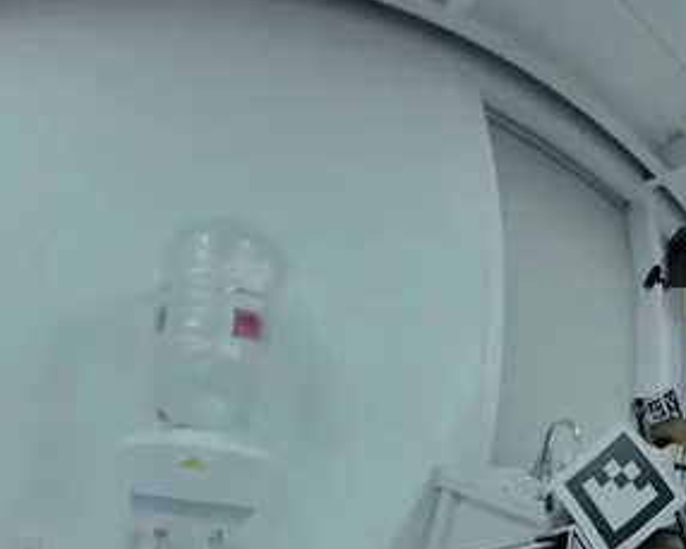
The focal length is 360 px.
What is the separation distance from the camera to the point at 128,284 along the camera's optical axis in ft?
3.04

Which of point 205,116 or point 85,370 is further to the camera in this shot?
point 205,116

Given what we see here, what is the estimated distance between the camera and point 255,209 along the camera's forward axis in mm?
1170

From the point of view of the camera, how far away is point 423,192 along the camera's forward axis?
1490mm

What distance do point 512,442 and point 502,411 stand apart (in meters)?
0.14

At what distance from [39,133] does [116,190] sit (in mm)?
375

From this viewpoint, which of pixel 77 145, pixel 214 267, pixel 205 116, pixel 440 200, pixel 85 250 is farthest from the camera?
pixel 440 200

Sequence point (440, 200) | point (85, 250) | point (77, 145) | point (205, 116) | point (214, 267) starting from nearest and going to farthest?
point (214, 267)
point (85, 250)
point (77, 145)
point (205, 116)
point (440, 200)

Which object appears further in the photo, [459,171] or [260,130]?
[459,171]

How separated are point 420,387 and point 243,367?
0.73 meters

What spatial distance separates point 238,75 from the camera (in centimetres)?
133.0

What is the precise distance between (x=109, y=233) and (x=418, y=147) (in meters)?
1.19

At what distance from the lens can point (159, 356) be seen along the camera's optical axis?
664 mm

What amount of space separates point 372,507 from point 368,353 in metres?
0.50

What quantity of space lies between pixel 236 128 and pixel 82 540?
142.4 cm

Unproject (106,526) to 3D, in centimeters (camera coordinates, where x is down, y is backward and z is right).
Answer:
(68.4, -67.8, -60.8)

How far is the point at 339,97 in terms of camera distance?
4.842ft

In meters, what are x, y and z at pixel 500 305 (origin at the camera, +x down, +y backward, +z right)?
(0.095, -1.518, 0.610)

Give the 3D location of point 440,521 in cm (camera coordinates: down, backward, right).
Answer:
(77.5, -110.6, 39.3)

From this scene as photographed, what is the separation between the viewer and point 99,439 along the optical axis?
751 millimetres

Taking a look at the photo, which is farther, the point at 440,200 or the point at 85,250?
the point at 440,200

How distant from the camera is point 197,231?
2.519ft

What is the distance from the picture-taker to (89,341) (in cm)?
82.5
